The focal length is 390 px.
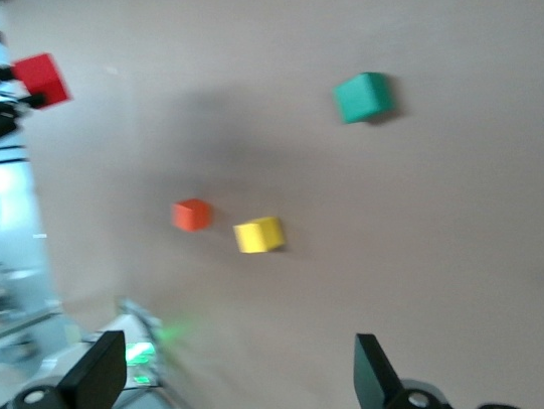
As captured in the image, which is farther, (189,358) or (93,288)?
(93,288)

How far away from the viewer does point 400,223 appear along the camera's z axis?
21.07 inches

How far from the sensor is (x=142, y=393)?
44.51 inches

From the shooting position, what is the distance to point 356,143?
551 mm

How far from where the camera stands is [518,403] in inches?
19.21

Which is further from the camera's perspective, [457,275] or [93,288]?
[93,288]

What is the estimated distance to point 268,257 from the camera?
0.716 m

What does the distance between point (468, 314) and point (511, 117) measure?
25.1 cm

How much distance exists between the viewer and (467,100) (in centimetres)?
44.7

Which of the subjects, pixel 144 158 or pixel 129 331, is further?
pixel 129 331

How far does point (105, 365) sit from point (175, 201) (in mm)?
761

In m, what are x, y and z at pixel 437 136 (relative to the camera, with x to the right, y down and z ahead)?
(0.204, -0.084, 0.477)

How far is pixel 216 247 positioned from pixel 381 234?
1.228ft

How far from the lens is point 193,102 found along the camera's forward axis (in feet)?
2.480

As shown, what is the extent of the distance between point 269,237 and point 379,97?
300 mm

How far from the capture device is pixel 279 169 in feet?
2.146

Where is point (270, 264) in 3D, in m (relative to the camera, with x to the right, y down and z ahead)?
(-0.002, 0.110, 0.719)
